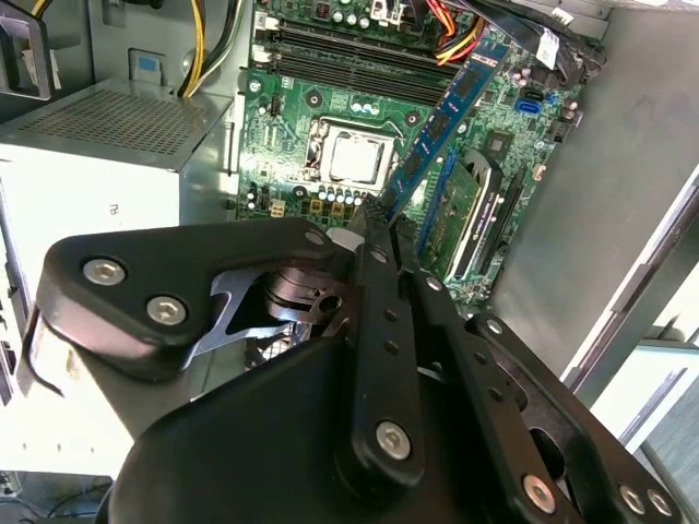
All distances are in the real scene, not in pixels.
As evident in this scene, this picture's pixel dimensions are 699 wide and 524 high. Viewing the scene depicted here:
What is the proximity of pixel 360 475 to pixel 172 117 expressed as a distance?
0.831ft

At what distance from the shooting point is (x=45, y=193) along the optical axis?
195 millimetres

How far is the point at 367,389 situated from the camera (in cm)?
7.3

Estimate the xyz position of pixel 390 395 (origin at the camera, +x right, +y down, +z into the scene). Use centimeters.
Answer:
(0.7, 2.3, 7.3)

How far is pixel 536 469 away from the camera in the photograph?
0.07m

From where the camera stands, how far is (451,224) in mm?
320

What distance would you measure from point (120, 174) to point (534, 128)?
0.29 meters

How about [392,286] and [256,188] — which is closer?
[392,286]

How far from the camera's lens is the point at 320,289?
0.12 m

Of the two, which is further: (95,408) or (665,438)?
(665,438)

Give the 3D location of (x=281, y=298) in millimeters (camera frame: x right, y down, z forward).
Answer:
(-18, 10, 115)

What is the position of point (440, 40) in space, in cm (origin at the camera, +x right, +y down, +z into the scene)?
(5.7, -13.5, 26.6)

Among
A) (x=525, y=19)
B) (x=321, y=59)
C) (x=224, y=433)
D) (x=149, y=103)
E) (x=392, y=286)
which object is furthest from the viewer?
(x=321, y=59)

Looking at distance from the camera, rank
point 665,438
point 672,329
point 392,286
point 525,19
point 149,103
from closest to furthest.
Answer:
point 392,286, point 525,19, point 149,103, point 672,329, point 665,438

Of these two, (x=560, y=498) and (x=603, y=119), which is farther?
(x=603, y=119)

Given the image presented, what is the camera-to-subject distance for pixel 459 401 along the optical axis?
8.4 cm

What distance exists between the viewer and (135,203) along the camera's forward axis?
0.20m

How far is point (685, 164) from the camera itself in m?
0.23

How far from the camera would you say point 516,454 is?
70 millimetres

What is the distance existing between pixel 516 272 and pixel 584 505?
324 mm

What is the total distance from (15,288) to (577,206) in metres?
0.35

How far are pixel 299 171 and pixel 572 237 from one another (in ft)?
0.69

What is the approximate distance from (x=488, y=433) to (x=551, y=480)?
0.01 m
